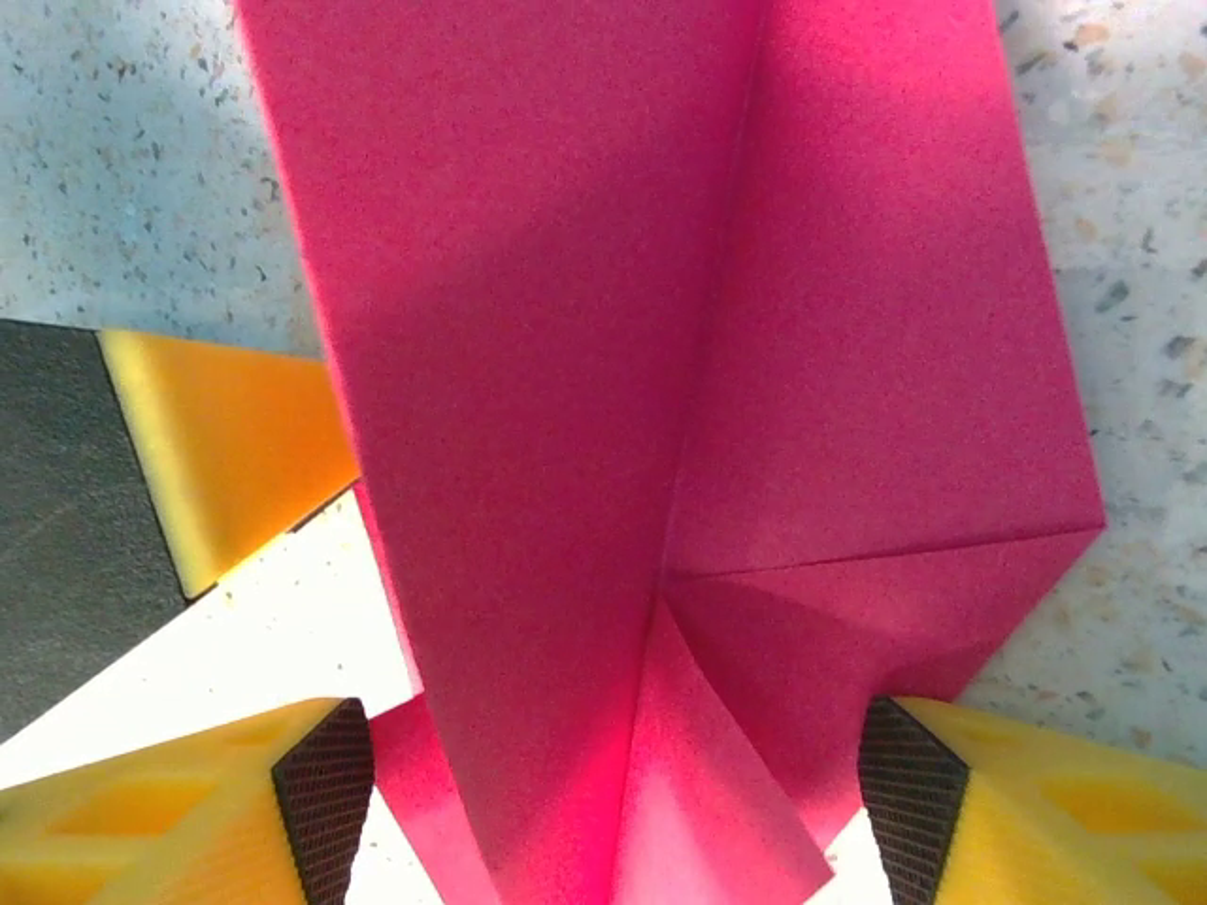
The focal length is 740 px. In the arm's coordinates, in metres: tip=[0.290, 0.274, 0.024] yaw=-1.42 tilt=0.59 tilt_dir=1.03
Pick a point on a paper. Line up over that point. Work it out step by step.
Paper: at (689, 315)
Going straight down, the gripper lands at: (641, 711)
Offset right in the image ~ 0.008 m
Offset up in the image ~ 0.051 m
Image right, in the arm's axes = (cos(yaw), sin(yaw)) = (cos(-1.42), sin(-1.42)) = (0.150, -0.989)
Image up, in the arm's axes = (-sin(yaw), cos(yaw)) = (0.989, 0.150)
Move = offset right * image right + offset up * image up = 0.008 * (0.150, -0.989) + 0.051 * (0.989, 0.150) = (0.052, 0.000) m
Target = tip + move = (0.290, 0.274) + (0.052, 0.000) = (0.342, 0.274) m
Length of the move = sqrt(0.052**2 + 0.000**2) = 0.052 m
Already lined up (within 0.02 m)? 0.052 >= 0.02, so no
